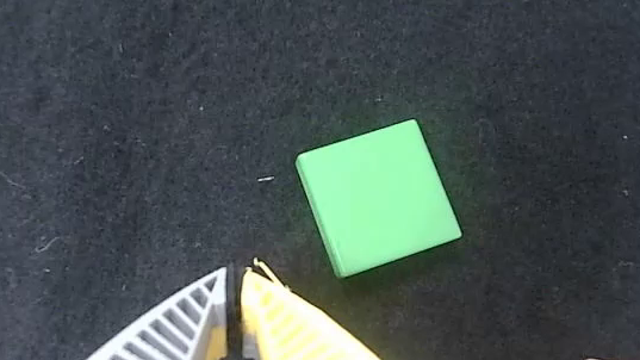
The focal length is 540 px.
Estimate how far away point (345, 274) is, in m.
0.14
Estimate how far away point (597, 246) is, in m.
0.15
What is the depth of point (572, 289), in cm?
15.3
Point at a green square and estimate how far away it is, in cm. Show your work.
Position in the image: (378, 196)
Opposite edges: (315, 218), (438, 175)
Span in pixels = sqrt((438 - 315)**2 + (218 - 175)**2) = 130 px
True span ~ 3.5 cm
Depth = focal length * true span / span in pixels = 540 * 3.5 / 130 = 14.5 cm
